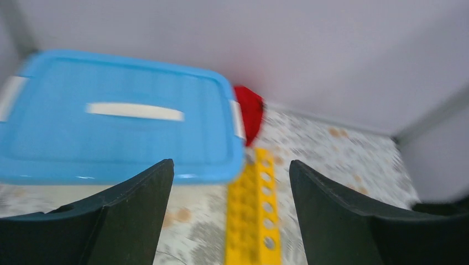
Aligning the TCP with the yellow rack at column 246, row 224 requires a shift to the right.
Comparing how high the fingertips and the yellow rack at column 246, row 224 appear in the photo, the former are higher.
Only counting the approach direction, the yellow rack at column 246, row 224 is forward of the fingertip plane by 9.1 centimetres.
